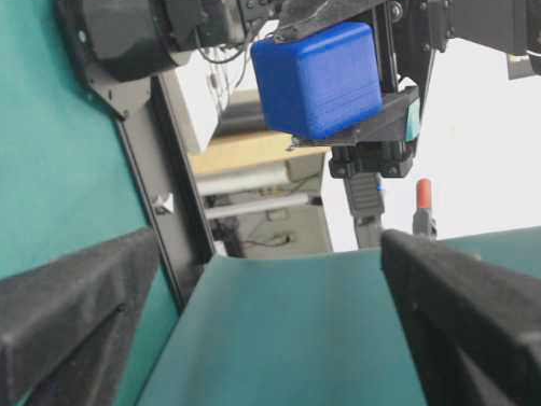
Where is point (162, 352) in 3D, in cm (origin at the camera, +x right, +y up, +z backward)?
(-12.2, -16.9, -78.9)

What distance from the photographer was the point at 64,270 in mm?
122

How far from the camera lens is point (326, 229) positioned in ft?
6.051

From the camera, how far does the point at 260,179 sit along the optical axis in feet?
6.178

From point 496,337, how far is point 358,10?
227 millimetres

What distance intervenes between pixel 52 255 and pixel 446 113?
7.282 feet

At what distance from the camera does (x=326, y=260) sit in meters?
0.886

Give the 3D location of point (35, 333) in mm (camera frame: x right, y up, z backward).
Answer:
(-33, -18, -97)

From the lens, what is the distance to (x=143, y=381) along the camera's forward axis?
2.481 feet

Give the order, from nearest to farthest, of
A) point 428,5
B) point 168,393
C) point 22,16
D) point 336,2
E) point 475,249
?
1. point 336,2
2. point 428,5
3. point 22,16
4. point 168,393
5. point 475,249

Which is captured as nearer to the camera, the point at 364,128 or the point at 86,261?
the point at 86,261

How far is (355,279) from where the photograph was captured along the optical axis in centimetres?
83.2

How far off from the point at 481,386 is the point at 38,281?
7.7cm

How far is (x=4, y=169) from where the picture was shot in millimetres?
564

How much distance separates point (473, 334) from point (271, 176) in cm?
177.8

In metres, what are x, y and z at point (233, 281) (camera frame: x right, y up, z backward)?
(-0.047, -0.100, -0.889)

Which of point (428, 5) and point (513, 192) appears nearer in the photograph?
point (428, 5)

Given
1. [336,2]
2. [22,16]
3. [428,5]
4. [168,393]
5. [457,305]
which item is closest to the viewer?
[457,305]

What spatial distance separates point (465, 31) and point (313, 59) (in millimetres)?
141

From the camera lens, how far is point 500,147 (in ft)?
8.664

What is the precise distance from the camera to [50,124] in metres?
0.636

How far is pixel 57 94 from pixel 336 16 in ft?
1.395

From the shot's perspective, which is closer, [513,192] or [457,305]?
[457,305]
